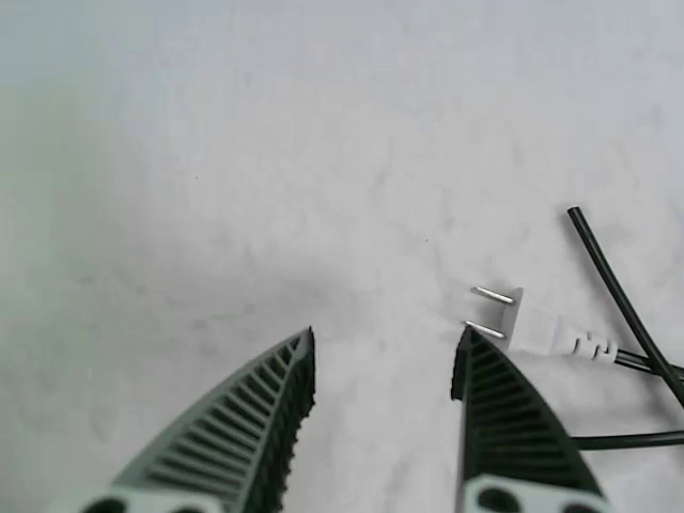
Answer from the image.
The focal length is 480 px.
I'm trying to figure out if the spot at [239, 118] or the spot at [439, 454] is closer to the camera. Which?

the spot at [439, 454]

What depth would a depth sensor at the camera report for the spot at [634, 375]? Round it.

around 17 cm

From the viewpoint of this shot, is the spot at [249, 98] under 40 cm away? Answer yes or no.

yes

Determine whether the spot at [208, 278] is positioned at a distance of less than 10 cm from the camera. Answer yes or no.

no

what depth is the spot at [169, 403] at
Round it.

around 18 cm

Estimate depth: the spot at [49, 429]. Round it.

around 18 cm

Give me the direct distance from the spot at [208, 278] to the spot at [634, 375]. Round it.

around 16 cm

